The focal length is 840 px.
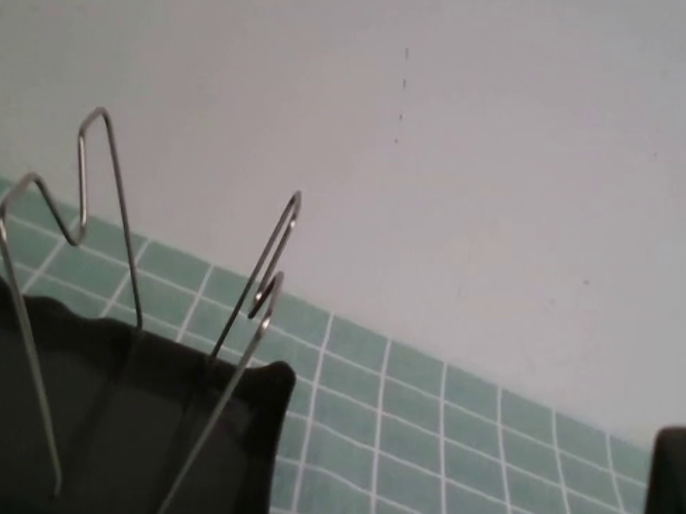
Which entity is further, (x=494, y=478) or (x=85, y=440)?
(x=494, y=478)

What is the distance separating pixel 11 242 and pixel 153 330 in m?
0.107

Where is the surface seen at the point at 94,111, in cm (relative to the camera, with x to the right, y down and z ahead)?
(-16.3, -9.6, 56.2)

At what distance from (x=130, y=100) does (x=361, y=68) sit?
15.5 cm

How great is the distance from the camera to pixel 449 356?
2.130 feet

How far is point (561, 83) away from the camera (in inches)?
20.86

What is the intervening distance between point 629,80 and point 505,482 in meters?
0.274

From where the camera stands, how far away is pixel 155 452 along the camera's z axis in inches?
18.24

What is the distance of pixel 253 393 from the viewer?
0.512 meters

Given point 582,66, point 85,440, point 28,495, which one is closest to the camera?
point 28,495

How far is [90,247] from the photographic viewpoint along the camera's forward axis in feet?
1.884

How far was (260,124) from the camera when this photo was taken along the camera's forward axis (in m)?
0.562

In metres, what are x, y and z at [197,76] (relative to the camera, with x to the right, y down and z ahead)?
(-0.094, -0.117, 0.550)

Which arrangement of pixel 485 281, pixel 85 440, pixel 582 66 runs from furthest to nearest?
pixel 485 281 > pixel 582 66 > pixel 85 440

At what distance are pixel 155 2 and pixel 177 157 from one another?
0.104m

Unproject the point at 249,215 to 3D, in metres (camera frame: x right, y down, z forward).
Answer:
(-0.066, -0.029, 0.599)

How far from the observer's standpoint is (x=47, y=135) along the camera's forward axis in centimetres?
58.2

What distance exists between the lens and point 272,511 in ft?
1.510

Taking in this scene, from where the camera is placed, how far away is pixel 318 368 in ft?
1.893

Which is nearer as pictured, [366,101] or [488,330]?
[366,101]

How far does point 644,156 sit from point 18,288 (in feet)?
1.316

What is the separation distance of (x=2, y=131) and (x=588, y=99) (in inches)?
15.35

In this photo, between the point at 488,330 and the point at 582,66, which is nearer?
the point at 582,66
